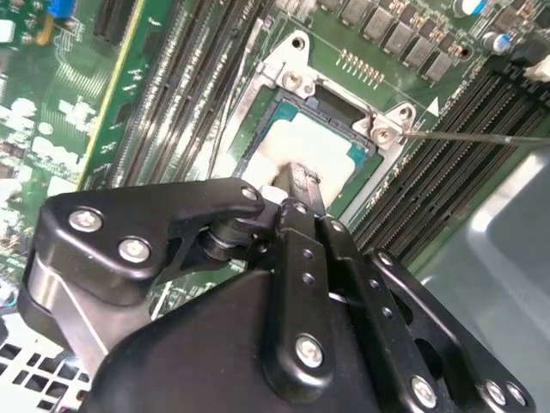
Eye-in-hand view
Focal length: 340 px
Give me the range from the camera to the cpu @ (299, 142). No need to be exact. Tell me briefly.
Maybe 151 mm.
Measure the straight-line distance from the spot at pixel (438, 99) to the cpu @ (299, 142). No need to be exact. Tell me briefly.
I get 64 mm.
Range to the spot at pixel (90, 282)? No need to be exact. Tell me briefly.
65 mm from the camera.
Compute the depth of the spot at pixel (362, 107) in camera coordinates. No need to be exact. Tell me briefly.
Around 145 mm.
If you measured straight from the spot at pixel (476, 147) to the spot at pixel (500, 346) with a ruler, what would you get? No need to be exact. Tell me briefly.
Looks like 87 mm.
